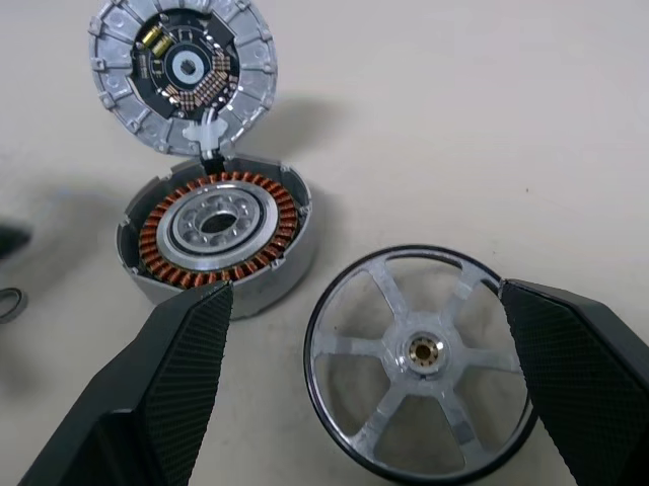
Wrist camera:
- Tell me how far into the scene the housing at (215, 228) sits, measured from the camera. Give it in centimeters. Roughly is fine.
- 20 cm
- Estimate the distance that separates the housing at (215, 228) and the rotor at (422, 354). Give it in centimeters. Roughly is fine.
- 11 cm
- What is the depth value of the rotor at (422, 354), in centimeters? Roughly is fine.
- 14 cm
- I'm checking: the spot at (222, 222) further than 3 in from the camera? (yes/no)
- Yes
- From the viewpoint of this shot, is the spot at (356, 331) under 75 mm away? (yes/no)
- No
